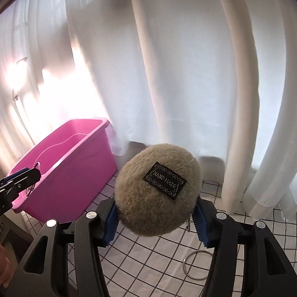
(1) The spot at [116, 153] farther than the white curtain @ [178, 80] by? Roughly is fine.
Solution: The range offset of the spot at [116, 153] beyond the white curtain @ [178, 80] is 20 cm.
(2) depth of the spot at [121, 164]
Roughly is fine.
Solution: The depth of the spot at [121, 164] is 48 cm.
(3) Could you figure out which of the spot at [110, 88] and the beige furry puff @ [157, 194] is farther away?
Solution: Comparing the beige furry puff @ [157, 194] and the spot at [110, 88], the more distant object is the spot at [110, 88].
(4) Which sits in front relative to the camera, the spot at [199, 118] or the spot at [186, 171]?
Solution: In the comparison between the spot at [199, 118] and the spot at [186, 171], the closer to the camera is the spot at [186, 171].
